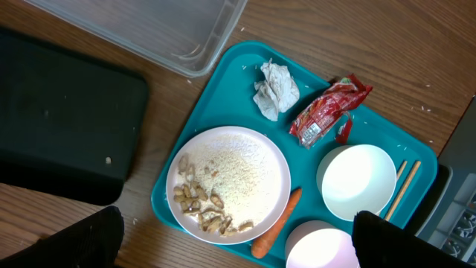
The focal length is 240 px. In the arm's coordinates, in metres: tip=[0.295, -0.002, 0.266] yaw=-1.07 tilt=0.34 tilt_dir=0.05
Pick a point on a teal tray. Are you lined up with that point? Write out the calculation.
Teal tray: at (225, 108)
Going straight down, the gripper lands at: (211, 130)
Offset right in the picture ≈ 0.022 m
Offset up in the picture ≈ 0.031 m
Picture right, in the arm's axes = (cos(yaw), sin(yaw)) = (cos(-1.07), sin(-1.07)) = (0.480, -0.877)
Picture up, in the arm's axes = (-sin(yaw), cos(yaw)) = (0.877, 0.480)
Move = offset right × picture right + offset up × picture up = 0.022 × (0.480, -0.877) + 0.031 × (0.877, 0.480) = (0.038, -0.004) m
Goal = tip + move = (0.295, -0.002) + (0.038, -0.004) = (0.333, -0.006) m
Length of the move = √(0.038² + (-0.004)²) = 0.038 m
Lined up (within 0.02 m)? 0.038 ≥ 0.02, so no
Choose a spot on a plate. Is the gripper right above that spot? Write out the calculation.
Plate: at (245, 134)
Going straight down, the gripper lands at: (211, 130)
Offset right in the picture ≈ 0.050 m
Offset up in the picture ≈ -0.006 m
Picture right, in the arm's axes = (cos(yaw), sin(yaw)) = (cos(-1.07), sin(-1.07)) = (0.480, -0.877)
Picture up, in the arm's axes = (-sin(yaw), cos(yaw)) = (0.877, 0.480)
Move = offset right × picture right + offset up × picture up = 0.050 × (0.480, -0.877) + (-0.006) × (0.877, 0.480) = (0.019, -0.047) m
Goal = tip + move = (0.295, -0.002) + (0.019, -0.047) = (0.314, -0.049) m
Length of the move = √(0.019² + (-0.047)²) = 0.051 m
Lined up (within 0.02 m)? 0.051 ≥ 0.02, so no
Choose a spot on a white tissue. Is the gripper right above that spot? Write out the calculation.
White tissue: at (277, 97)
Going straight down, the gripper lands at: (211, 130)
Offset right in the picture ≈ 0.088 m
Offset up in the picture ≈ 0.049 m
Picture right, in the arm's axes = (cos(yaw), sin(yaw)) = (cos(-1.07), sin(-1.07)) = (0.480, -0.877)
Picture up, in the arm's axes = (-sin(yaw), cos(yaw)) = (0.877, 0.480)
Move = offset right × picture right + offset up × picture up = 0.088 × (0.480, -0.877) + 0.049 × (0.877, 0.480) = (0.085, -0.054) m
Goal = tip + move = (0.295, -0.002) + (0.085, -0.054) = (0.380, -0.056) m
Length of the move = √(0.085² + (-0.054)²) = 0.101 m
Lined up (within 0.02 m)? 0.101 ≥ 0.02, so no
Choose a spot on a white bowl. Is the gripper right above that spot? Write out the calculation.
White bowl: at (355, 170)
Going straight down, the gripper lands at: (211, 130)
Offset right in the picture ≈ 0.229 m
Offset up in the picture ≈ -0.065 m
Picture right, in the arm's axes = (cos(yaw), sin(yaw)) = (cos(-1.07), sin(-1.07)) = (0.480, -0.877)
Picture up, in the arm's axes = (-sin(yaw), cos(yaw)) = (0.877, 0.480)
Move = offset right × picture right + offset up × picture up = 0.229 × (0.480, -0.877) + (-0.065) × (0.877, 0.480) = (0.053, -0.232) m
Goal = tip + move = (0.295, -0.002) + (0.053, -0.232) = (0.348, -0.234) m
Length of the move = √(0.053² + (-0.232)²) = 0.238 m
Lined up (within 0.02 m)? 0.238 ≥ 0.02, so no
